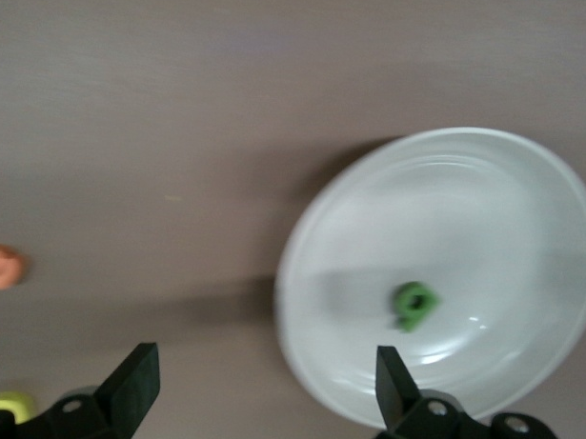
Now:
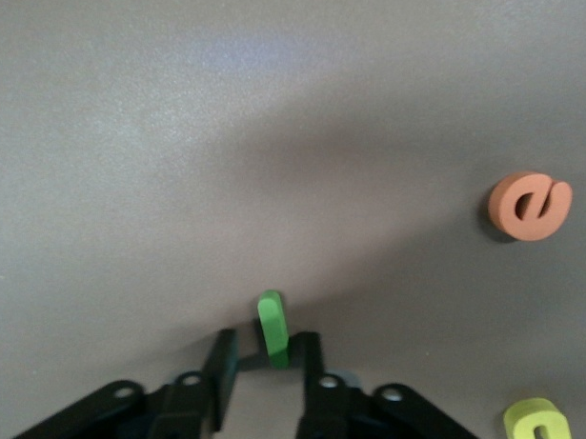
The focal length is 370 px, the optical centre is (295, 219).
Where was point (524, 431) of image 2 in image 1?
out of view
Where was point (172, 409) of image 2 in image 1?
on the gripper
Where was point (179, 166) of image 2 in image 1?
out of view
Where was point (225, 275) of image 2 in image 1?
out of view
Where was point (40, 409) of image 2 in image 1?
out of view
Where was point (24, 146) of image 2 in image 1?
out of view
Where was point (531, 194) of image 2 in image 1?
out of view
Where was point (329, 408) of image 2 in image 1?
on the gripper
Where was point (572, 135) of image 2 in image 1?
[29, 230]
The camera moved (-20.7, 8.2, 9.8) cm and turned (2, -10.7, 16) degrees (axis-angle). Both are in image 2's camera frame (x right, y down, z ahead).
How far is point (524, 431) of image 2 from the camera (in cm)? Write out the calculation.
In image 1: out of view, so can't triangulate
Depth by eye ≈ 15.7 cm
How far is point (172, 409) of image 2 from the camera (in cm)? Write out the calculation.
In image 1: it moves with the camera, so can't triangulate
Depth by eye ≈ 10.2 cm
